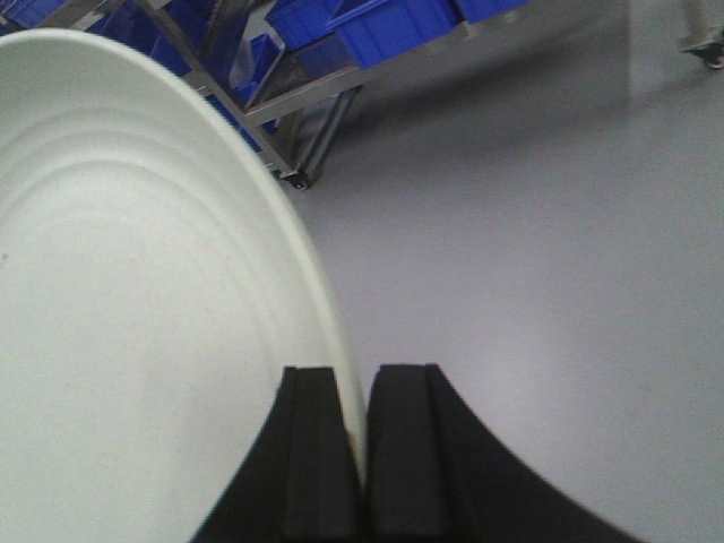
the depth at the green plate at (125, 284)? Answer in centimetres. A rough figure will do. 17
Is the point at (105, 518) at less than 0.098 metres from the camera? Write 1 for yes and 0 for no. 0
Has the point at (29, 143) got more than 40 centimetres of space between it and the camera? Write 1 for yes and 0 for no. 0
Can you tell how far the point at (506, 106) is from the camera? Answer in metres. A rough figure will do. 1.83
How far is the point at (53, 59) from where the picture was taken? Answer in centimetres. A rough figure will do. 16
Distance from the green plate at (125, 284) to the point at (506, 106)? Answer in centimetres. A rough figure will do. 180
